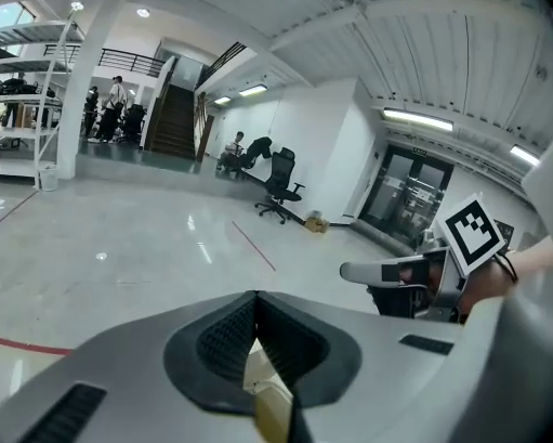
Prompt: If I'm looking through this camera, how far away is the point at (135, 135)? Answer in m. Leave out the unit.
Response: 2.99

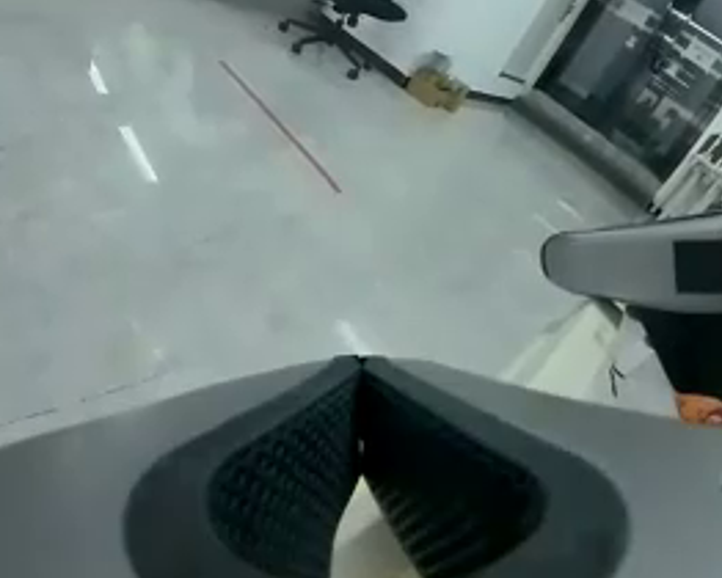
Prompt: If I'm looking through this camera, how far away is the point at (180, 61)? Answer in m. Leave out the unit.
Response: 1.36

